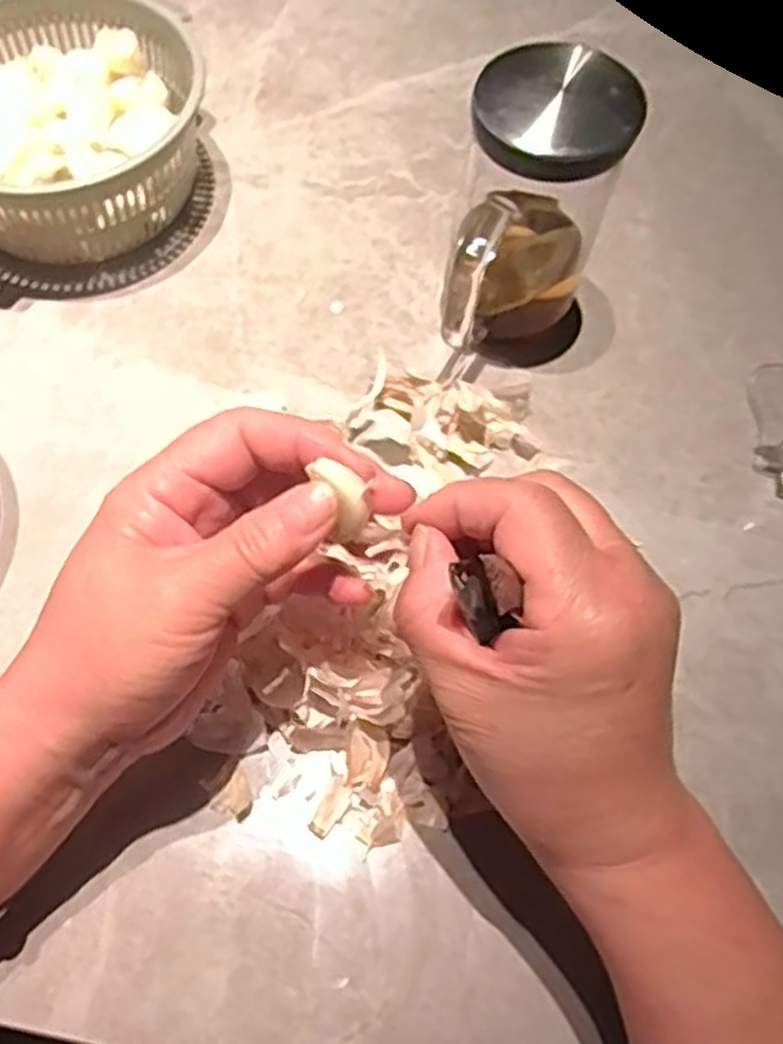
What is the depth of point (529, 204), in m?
0.360
